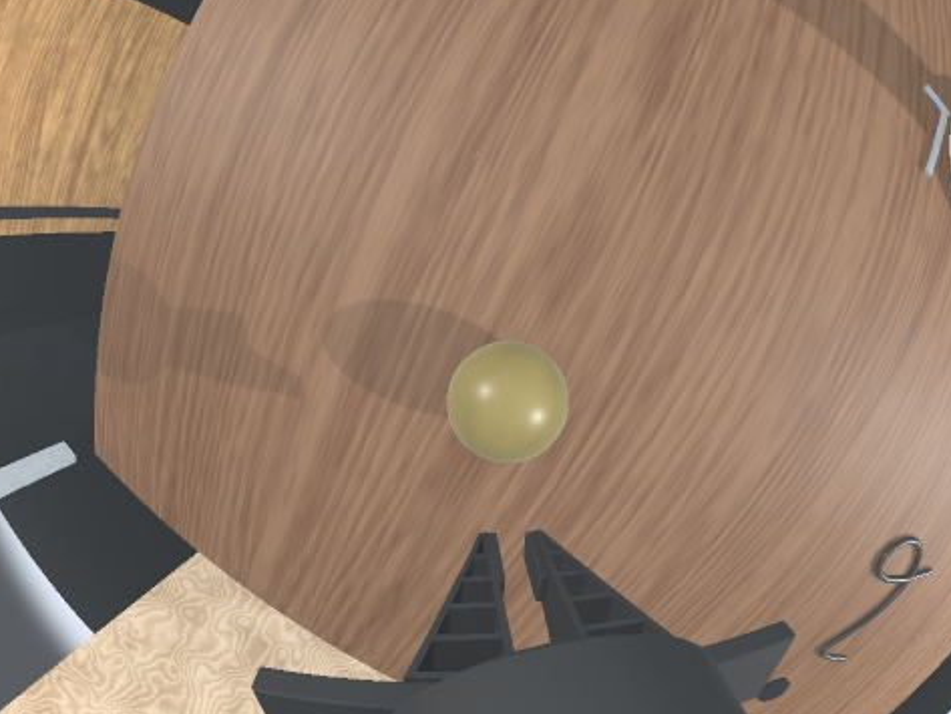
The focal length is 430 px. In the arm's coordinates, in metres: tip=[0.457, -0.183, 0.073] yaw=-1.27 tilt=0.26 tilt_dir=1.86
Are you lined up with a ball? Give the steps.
Ball: pixel (507, 401)
Where the gripper would land: (527, 458)
Error right in the image ~ -0.005 m
Error up in the image ~ 0.037 m
Image right, in the arm's axes = (cos(yaw), sin(yaw)) = (cos(-1.27), sin(-1.27)) = (0.296, -0.955)
Image up, in the arm's axes = (-sin(yaw), cos(yaw)) = (0.955, 0.296)
Move = error right * image right + error up * image up = -0.005 * (0.296, -0.955) + 0.037 * (0.955, 0.296) = (0.034, 0.016) m
Target = tip + move = (0.457, -0.183) + (0.034, 0.016) = (0.491, -0.167) m
Length of the move = sqrt(0.034**2 + 0.016**2) = 0.038 m
Lined up (within 0.02 m)? 0.038 >= 0.02, so no
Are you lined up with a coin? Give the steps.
Coin: pixel (773, 688)
Where the gripper would land: (527, 458)
Error right in the image ~ 0.183 m
Error up in the image ~ -0.162 m
Image right, in the arm's axes = (cos(yaw), sin(yaw)) = (cos(-1.27), sin(-1.27)) = (0.296, -0.955)
Image up, in the arm's axes = (-sin(yaw), cos(yaw)) = (0.955, 0.296)
Move = error right * image right + error up * image up = 0.183 * (0.296, -0.955) + (-0.162) * (0.955, 0.296) = (-0.101, -0.223) m
Target = tip + move = (0.457, -0.183) + (-0.101, -0.223) = (0.356, -0.406) m
Length of the move = sqrt((-0.101)**2 + (-0.223)**2) = 0.245 m
Lined up (within 0.02 m)? 0.245 >= 0.02, so no
